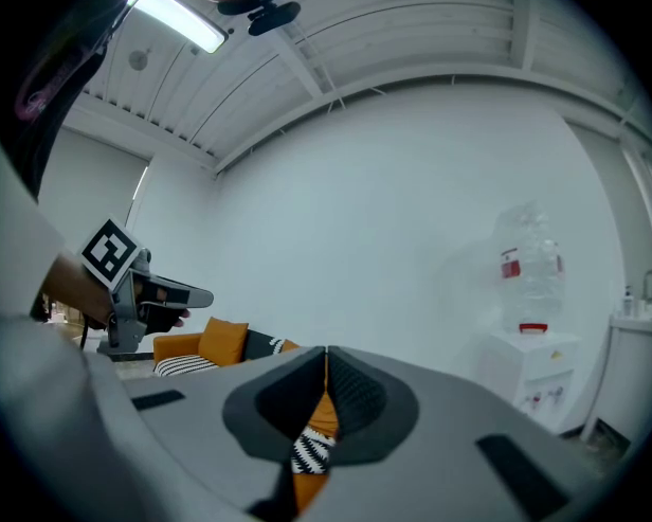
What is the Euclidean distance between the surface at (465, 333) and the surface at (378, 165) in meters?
1.063 m
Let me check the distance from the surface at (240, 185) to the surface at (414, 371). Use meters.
2.288 m
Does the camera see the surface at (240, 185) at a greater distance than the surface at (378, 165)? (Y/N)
Y
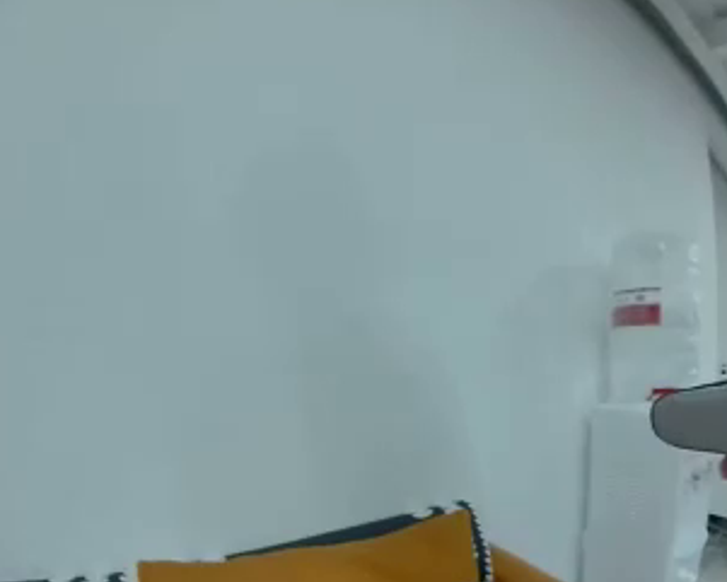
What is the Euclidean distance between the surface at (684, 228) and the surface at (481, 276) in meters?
1.282 m
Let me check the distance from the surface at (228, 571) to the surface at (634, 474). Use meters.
0.916 m
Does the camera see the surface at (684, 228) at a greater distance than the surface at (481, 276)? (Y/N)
Y
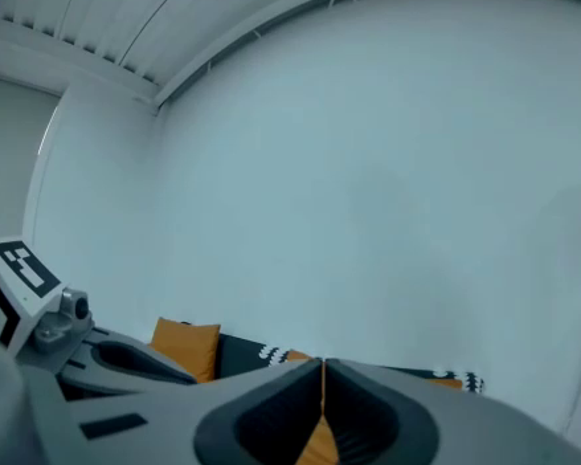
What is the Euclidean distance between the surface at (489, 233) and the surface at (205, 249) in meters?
1.283 m
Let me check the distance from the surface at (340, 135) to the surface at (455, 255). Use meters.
0.615 m
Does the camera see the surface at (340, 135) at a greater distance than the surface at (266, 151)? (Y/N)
N
